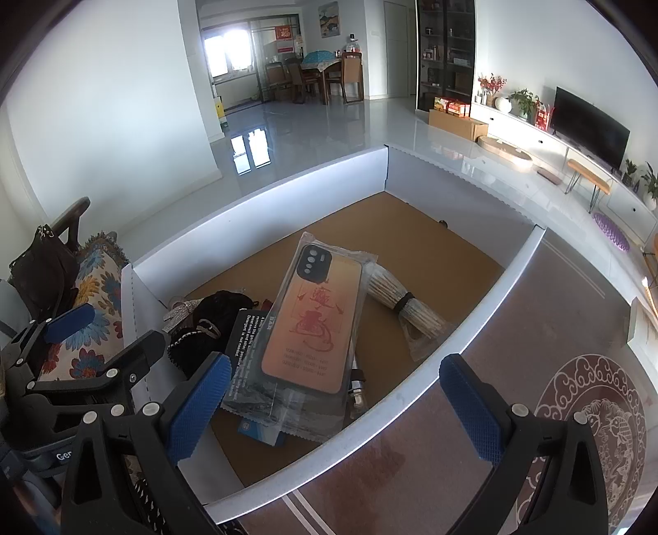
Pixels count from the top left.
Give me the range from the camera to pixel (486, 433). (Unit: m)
0.061m
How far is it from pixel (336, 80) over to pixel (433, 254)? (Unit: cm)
409.4cm
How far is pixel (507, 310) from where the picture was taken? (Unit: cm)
28.9cm
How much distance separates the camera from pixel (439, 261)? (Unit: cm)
34.0cm
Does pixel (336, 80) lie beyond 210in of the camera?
no
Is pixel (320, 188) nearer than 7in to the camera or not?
no
